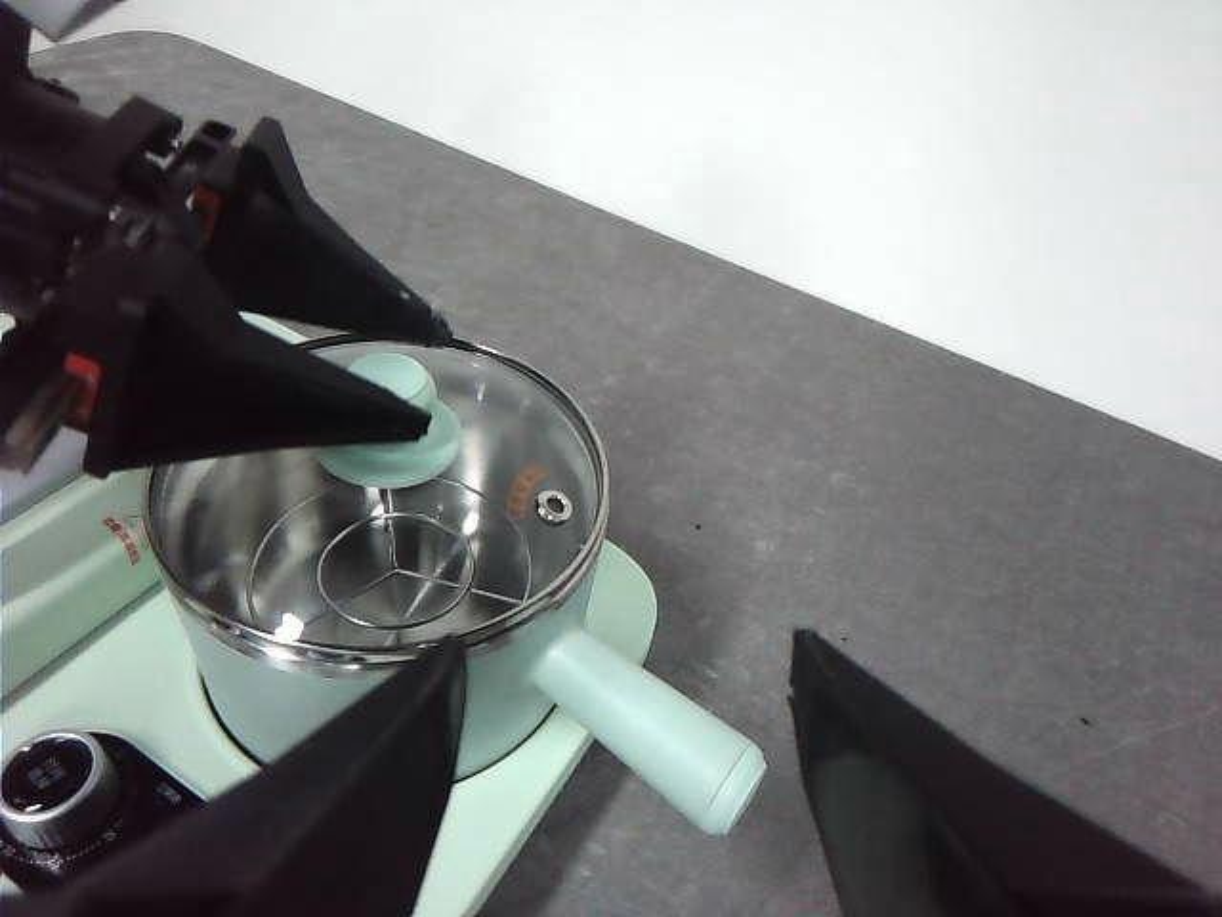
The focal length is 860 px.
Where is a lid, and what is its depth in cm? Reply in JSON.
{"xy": [312, 562], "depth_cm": 31.8}
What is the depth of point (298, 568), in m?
0.316
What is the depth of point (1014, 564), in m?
0.531
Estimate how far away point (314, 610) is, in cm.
30.6
